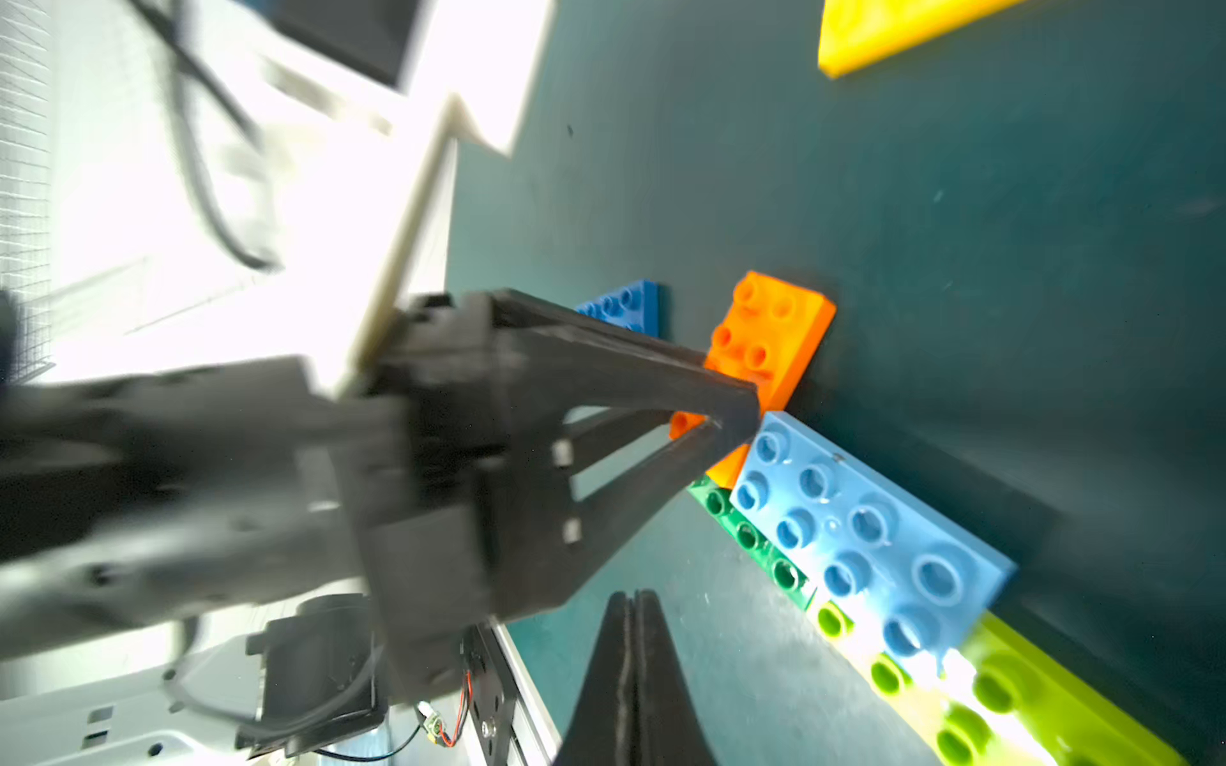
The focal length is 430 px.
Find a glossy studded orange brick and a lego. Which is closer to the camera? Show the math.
Glossy studded orange brick: at (768, 336), depth ≈ 14.2 cm
Lego: at (904, 570), depth ≈ 10.2 cm
Comparison: 10.2 < 14.2
Closer to the camera: lego
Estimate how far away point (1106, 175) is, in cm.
9.4
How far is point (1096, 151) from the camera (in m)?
0.095
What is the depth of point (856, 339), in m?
0.132
